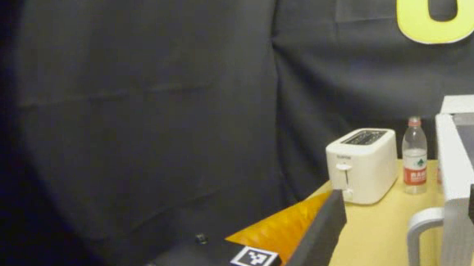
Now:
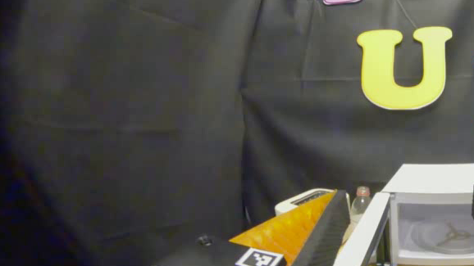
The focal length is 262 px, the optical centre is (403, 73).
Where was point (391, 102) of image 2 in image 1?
[428, 37]
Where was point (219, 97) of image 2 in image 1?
[251, 46]
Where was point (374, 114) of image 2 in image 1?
[410, 50]
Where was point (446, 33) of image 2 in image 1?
out of view
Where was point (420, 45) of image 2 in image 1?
out of view
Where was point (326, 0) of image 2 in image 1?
out of view
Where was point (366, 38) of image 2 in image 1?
out of view
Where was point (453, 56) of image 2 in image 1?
out of view
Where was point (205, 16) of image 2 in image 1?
out of view
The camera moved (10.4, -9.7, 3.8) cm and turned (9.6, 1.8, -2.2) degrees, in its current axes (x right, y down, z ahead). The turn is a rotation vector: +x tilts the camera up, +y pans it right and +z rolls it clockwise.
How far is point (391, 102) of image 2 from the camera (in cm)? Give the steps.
In image 1: (428, 37)
Lens distortion: too large to triangulate
Depth ~ 89.5 cm
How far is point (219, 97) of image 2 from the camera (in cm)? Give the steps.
In image 1: (251, 46)
Lens distortion: too large to triangulate
Depth ~ 81.6 cm
